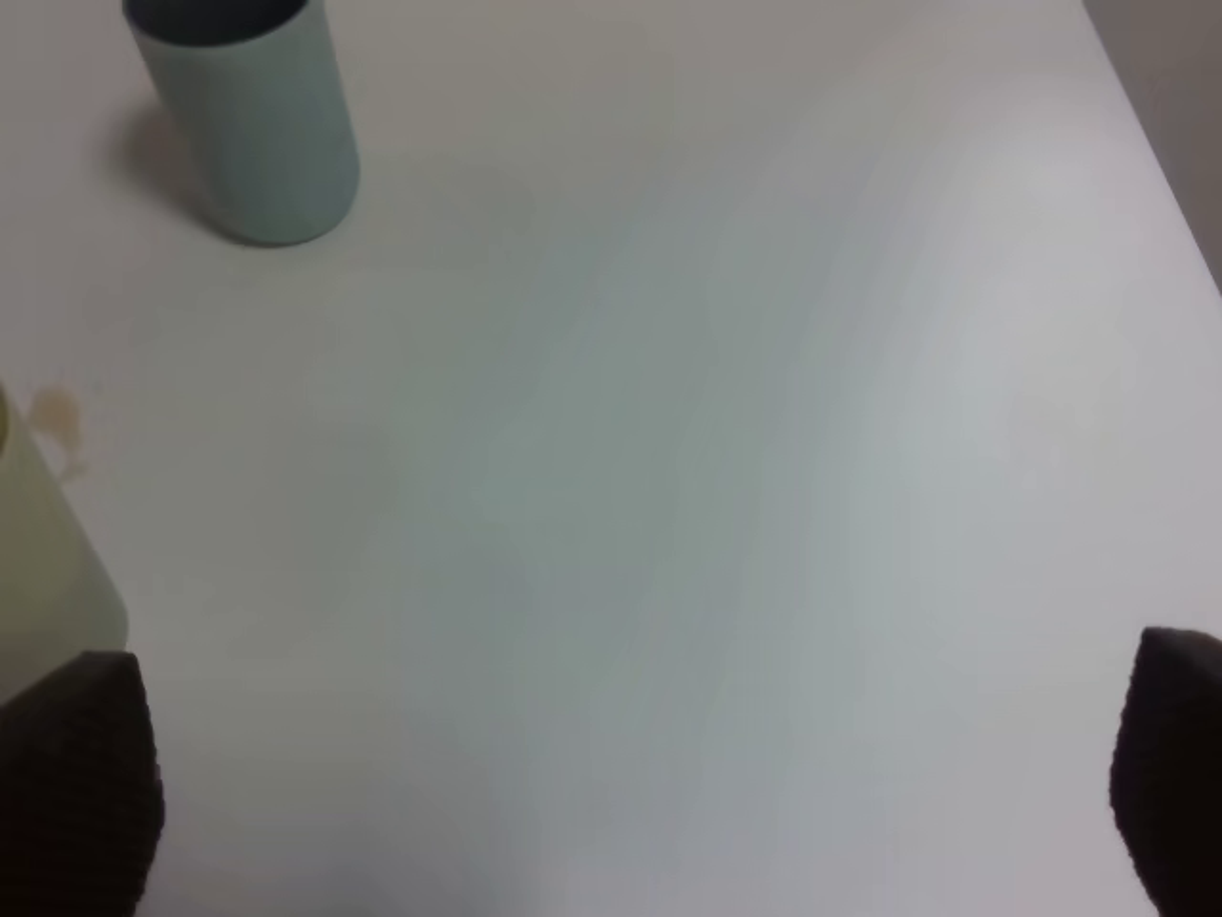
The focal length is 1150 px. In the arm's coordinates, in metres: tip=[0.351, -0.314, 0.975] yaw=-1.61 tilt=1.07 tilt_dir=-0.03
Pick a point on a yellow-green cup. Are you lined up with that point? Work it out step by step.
Yellow-green cup: pixel (39, 564)
Going straight down, the gripper lands: below the picture
Offset right in the picture ≈ -0.154 m
Offset up in the picture ≈ 0.119 m
Picture right, in the arm's axes = (cos(yaw), sin(yaw)) = (cos(-1.61), sin(-1.61)) = (-0.039, -0.999)
Picture up, in the arm's axes = (-sin(yaw), cos(yaw)) = (0.999, -0.039)
Move = offset right * picture right + offset up * picture up = -0.154 * (-0.039, -0.999) + 0.119 * (0.999, -0.039) = (0.125, 0.149) m
New position = tip + move = (0.351, -0.314) + (0.125, 0.149) = (0.476, -0.165) m
Length of the move = sqrt(0.125^2 + 0.149^2) = 0.194 m
Lined up (within 0.02 m)? 0.194 >= 0.02, so no
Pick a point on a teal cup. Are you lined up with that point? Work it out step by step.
Teal cup: pixel (249, 115)
Going straight down, the gripper lands: below the picture
Offset right in the picture ≈ -0.130 m
Offset up in the picture ≈ 0.299 m
Picture right, in the arm's axes = (cos(yaw), sin(yaw)) = (cos(-1.61), sin(-1.61)) = (-0.039, -0.999)
Picture up, in the arm's axes = (-sin(yaw), cos(yaw)) = (0.999, -0.039)
Move = offset right * picture right + offset up * picture up = -0.130 * (-0.039, -0.999) + 0.299 * (0.999, -0.039) = (0.304, 0.118) m
New position = tip + move = (0.351, -0.314) + (0.304, 0.118) = (0.655, -0.196) m
Length of the move = sqrt(0.304^2 + 0.118^2) = 0.326 m
Lined up (within 0.02 m)? 0.326 >= 0.02, so no
